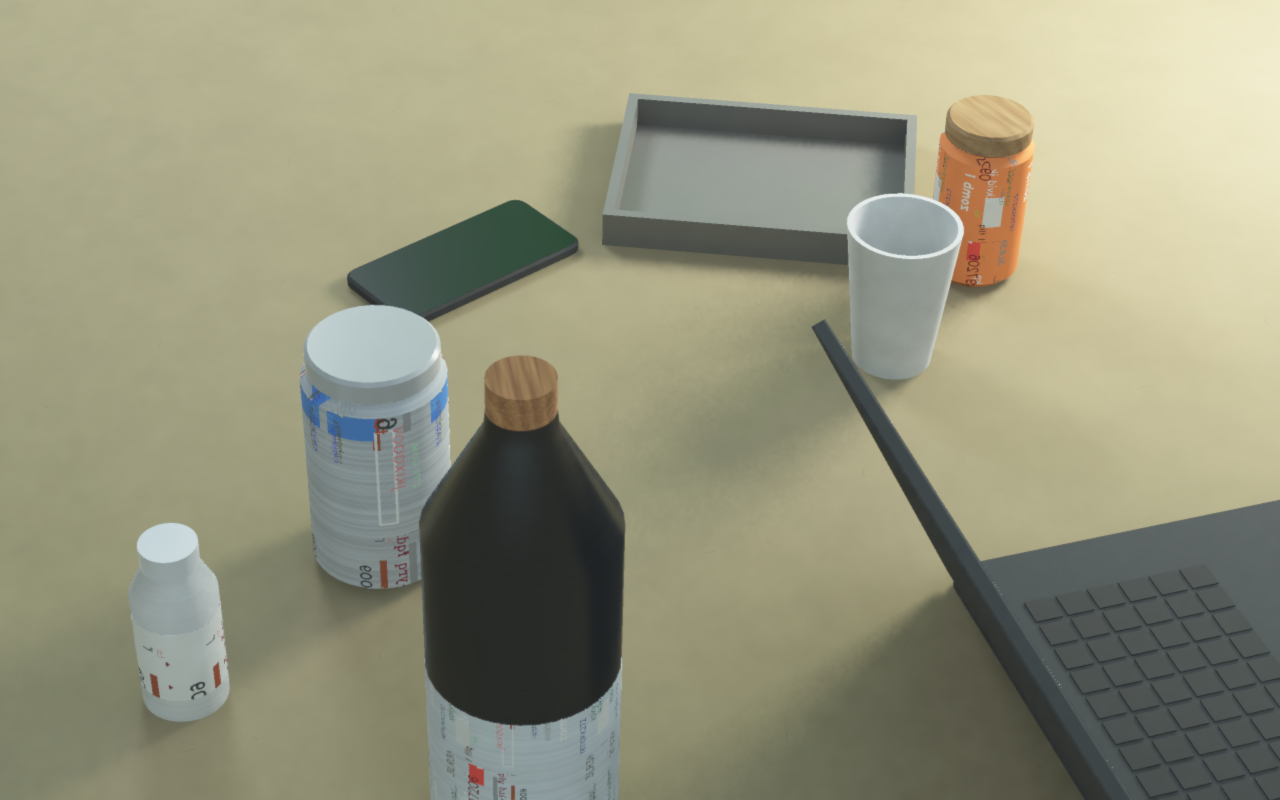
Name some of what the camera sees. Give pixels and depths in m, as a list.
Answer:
- jar (986, 183): 1.525 m
- tray (751, 176): 1.674 m

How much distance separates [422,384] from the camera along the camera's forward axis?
126.4 cm

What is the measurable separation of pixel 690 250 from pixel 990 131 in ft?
0.714

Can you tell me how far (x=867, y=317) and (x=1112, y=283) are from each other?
207 mm

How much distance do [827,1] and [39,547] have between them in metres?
0.810

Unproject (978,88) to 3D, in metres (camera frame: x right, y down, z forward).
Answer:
(0.249, -0.229, 1.780)

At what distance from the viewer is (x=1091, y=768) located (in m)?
0.976

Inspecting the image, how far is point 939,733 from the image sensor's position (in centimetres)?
126.3

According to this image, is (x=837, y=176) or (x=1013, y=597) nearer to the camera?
(x=1013, y=597)

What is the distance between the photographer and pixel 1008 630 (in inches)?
40.85

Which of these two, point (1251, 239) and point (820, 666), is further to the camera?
point (1251, 239)

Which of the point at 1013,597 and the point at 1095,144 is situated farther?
the point at 1095,144

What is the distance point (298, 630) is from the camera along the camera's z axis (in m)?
1.312

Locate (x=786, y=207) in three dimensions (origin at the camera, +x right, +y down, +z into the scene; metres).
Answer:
(0.100, -0.131, 1.644)

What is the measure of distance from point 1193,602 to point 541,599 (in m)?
0.475

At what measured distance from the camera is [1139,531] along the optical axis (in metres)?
1.375

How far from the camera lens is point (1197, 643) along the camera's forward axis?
4.276ft

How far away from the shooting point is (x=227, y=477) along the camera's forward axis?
141.1 cm
